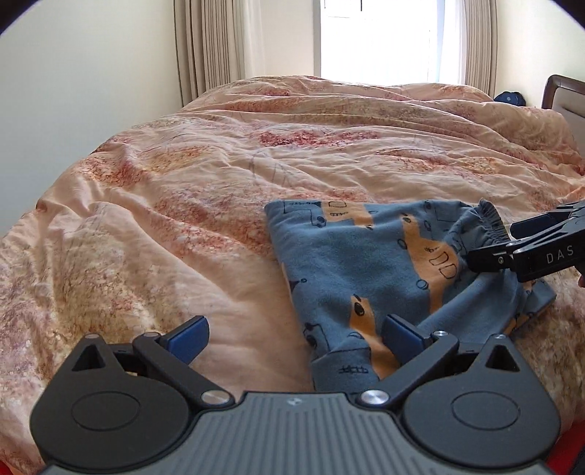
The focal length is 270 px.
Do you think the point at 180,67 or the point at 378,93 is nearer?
the point at 378,93

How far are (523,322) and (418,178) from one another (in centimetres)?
25.2

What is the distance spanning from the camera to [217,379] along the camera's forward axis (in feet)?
0.45

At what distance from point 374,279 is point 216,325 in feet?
0.36

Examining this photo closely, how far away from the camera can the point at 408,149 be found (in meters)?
0.43

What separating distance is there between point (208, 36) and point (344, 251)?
9.135ft

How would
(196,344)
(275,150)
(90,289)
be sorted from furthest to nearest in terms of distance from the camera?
(275,150), (90,289), (196,344)

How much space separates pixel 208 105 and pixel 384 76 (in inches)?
102.52

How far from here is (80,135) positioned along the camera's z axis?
3.753 ft

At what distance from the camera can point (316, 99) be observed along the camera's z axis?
0.69 m

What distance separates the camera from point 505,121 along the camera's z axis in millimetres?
609

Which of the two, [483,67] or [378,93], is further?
[483,67]

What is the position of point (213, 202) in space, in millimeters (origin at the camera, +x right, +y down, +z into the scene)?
(-95, -58, 301)

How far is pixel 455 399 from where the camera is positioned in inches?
2.06

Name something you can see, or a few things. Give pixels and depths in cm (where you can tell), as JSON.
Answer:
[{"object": "bright window", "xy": [377, 37]}, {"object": "rumpled peach floral quilt", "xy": [219, 205], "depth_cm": 29.8}]

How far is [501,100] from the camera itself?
1.58 metres

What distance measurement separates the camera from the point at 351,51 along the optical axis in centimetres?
224.0

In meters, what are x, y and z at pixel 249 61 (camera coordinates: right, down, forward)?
(-0.431, -1.767, 2.024)
